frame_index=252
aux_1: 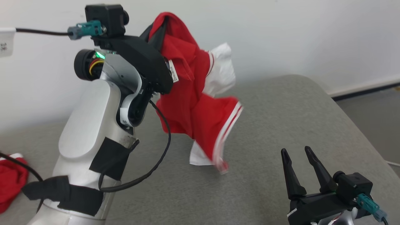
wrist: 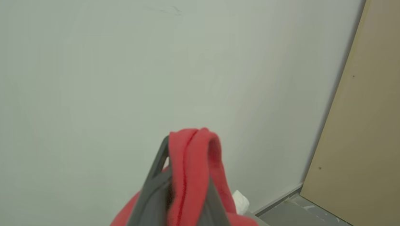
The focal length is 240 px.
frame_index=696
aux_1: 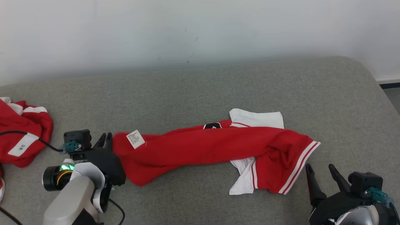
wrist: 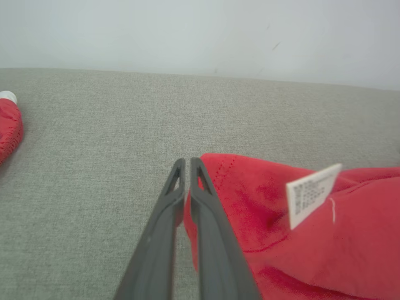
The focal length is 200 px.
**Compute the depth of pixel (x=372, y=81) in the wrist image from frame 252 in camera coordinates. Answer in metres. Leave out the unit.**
1.069

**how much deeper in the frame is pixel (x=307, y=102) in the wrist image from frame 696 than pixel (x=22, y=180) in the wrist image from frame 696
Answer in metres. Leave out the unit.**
0.155

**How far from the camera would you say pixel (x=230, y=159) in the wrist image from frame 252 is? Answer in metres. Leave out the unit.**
0.833

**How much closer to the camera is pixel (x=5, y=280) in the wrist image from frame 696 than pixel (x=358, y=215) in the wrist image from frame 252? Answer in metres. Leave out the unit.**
1.015

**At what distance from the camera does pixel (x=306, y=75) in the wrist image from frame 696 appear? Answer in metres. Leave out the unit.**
0.516

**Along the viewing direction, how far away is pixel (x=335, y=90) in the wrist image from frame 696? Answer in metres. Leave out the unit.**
0.356

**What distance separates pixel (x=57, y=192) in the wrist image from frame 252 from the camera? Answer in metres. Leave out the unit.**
0.450

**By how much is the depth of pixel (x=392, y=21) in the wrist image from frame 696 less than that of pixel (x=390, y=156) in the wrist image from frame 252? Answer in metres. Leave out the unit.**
0.602

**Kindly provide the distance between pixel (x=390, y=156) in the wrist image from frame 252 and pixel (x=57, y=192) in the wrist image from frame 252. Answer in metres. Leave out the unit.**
1.258

